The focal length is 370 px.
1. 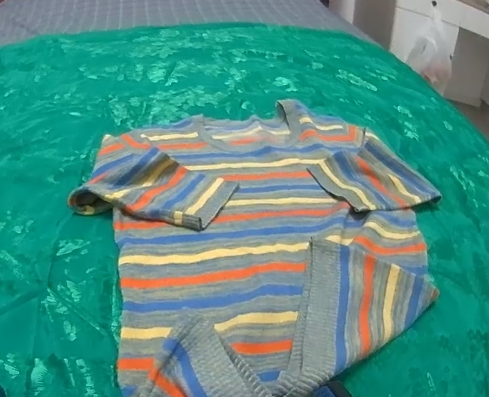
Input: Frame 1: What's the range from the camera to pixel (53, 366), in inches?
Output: 9.4 inches.
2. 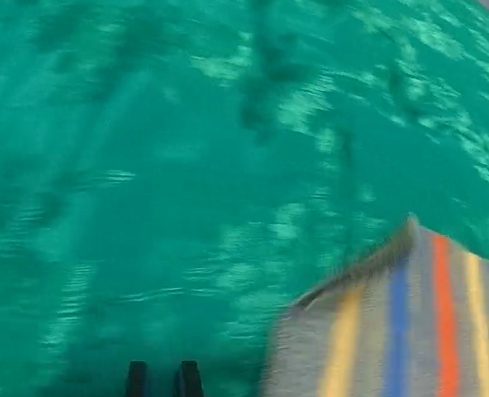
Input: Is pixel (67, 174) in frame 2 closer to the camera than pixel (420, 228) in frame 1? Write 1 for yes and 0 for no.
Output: 1
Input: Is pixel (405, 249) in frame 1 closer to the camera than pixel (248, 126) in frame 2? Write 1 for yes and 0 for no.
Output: 0
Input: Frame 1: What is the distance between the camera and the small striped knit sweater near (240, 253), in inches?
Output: 13.7 inches.
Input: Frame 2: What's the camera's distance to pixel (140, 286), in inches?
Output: 5.2 inches.
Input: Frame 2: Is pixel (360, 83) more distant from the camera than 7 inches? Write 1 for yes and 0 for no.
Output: 1
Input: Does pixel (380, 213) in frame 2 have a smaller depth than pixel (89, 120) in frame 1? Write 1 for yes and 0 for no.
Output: 1
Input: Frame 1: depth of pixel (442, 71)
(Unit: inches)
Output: 63.4 inches.
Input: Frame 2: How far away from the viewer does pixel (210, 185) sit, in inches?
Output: 6.6 inches.
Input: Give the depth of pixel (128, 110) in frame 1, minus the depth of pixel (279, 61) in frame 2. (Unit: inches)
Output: 12.8 inches.
